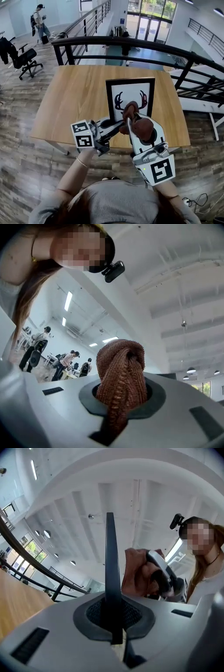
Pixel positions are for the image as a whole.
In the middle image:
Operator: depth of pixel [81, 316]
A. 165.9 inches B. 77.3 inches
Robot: A.
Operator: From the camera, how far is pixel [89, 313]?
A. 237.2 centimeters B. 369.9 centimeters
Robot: B.
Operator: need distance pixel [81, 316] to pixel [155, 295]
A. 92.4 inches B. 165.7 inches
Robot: B.
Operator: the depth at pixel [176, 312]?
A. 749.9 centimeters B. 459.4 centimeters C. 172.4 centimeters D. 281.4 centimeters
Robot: C.
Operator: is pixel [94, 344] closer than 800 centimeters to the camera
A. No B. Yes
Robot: B.
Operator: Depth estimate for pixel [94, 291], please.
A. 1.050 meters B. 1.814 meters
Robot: A.
